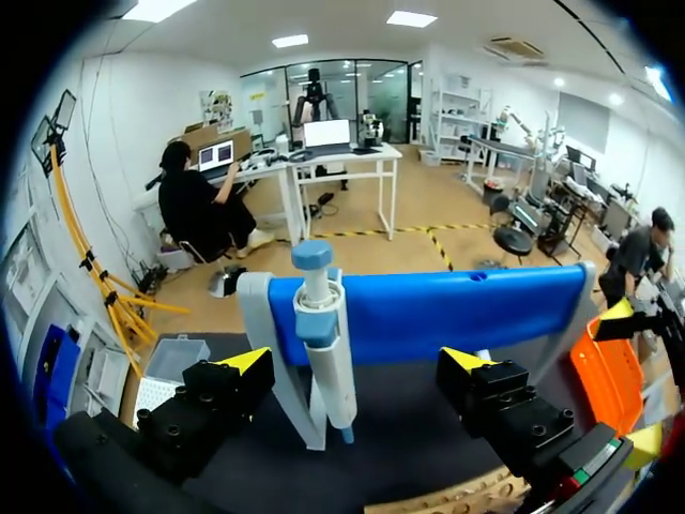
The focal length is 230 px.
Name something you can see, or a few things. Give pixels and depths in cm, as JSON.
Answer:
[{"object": "blue stand", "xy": [450, 315], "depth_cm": 13.6}]

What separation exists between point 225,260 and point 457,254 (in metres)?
2.029

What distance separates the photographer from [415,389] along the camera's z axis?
1.045 feet

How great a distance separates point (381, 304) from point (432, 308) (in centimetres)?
3.3

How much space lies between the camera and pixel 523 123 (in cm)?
153.4

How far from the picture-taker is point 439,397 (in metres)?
0.302

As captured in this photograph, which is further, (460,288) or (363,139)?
(363,139)

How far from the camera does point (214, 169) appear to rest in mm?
1482

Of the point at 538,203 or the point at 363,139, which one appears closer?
the point at 363,139

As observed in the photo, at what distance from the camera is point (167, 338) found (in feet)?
1.224

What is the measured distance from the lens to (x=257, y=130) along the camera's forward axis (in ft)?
13.854

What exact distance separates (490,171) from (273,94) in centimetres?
485.4

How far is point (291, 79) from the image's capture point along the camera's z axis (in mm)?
3755

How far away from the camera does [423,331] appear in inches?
5.55

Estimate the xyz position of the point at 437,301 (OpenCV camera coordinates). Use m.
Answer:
(0.052, 0.021, 0.133)

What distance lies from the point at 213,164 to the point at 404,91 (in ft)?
16.177

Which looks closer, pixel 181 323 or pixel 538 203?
pixel 181 323

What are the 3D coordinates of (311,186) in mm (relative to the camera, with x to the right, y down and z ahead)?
(-569, -1110, 2943)
